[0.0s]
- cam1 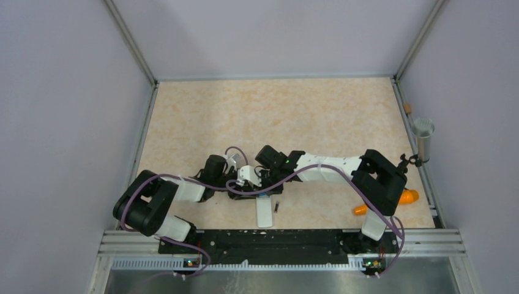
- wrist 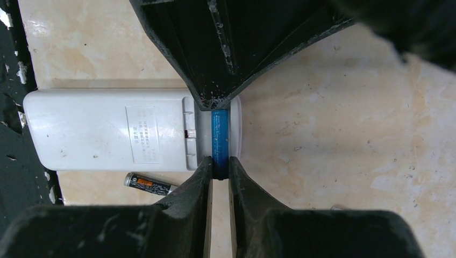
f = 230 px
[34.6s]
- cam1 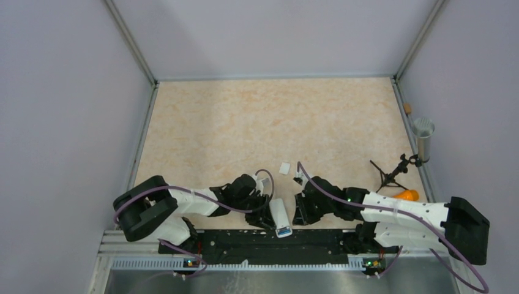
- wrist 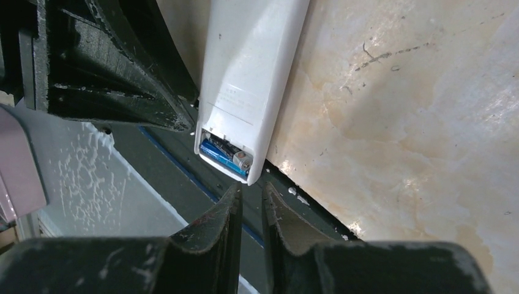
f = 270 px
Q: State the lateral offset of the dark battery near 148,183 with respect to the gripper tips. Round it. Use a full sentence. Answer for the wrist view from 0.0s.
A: The arm's lateral step to align the jaws with the dark battery near 148,183 is 5 centimetres to the left.
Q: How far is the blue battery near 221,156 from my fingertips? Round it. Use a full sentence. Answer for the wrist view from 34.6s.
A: Measured at the fingertips, my distance to the blue battery near 221,156 is 5 centimetres.
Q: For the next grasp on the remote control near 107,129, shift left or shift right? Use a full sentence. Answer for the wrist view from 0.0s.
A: Measured against the claw, the remote control near 107,129 lies left.
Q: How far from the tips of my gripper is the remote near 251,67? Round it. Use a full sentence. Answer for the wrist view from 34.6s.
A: From the end effector fingertips to the remote near 251,67 it is 7 centimetres.
